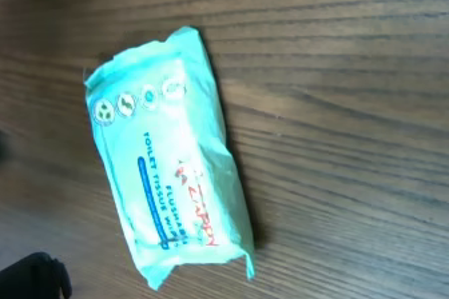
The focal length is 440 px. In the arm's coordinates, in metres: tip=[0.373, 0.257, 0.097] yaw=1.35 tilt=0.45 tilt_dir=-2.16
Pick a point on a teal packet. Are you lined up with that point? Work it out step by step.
Teal packet: at (154, 106)
Spot straight below the gripper: (383, 143)
Offset right in the image ≈ -0.106 m
Offset up in the image ≈ 0.009 m
Image right, in the arm's axes = (cos(yaw), sin(yaw)) = (cos(1.35), sin(1.35)) = (0.219, 0.976)
Image up, in the arm's axes = (-sin(yaw), cos(yaw)) = (-0.976, 0.219)
Move = offset right × image right + offset up × image up = -0.106 × (0.219, 0.976) + 0.009 × (-0.976, 0.219) = (-0.032, -0.101) m
New position = tip + move = (0.373, 0.257) + (-0.032, -0.101) = (0.341, 0.156) m
Distance to move = √((-0.032)² + (-0.101)²) = 0.106 m
Lined up (within 0.02 m)? 0.106 ≥ 0.02, so no
